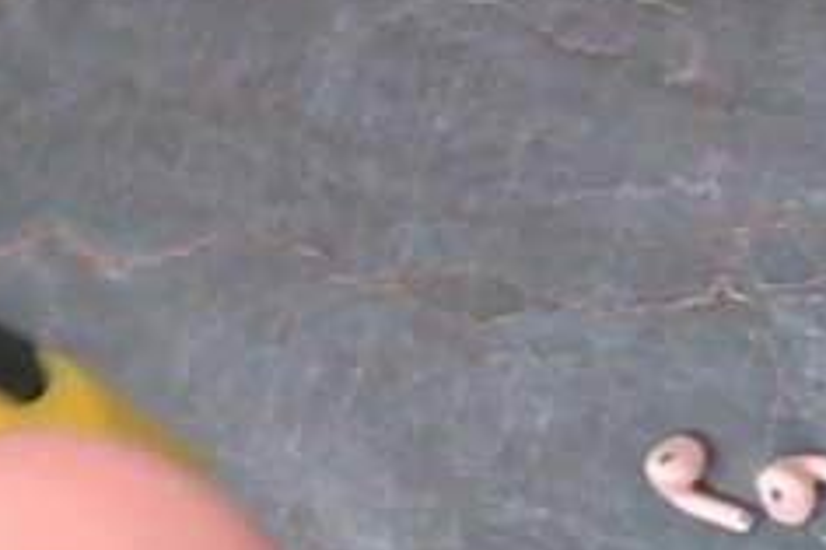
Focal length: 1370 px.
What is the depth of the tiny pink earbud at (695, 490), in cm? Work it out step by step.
Actual size ≈ 2.6 cm
Endpoints: (664, 444), (720, 528)
Size in the image = √((720 - 664)² + (528 - 444)²) = 101 px
Distance from the camera = focal length · actual size / size in the image = 1370 · 2.6 / 101 = 35.3 cm
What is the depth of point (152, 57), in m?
0.576
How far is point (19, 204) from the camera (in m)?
0.609
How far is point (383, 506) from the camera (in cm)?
43.7
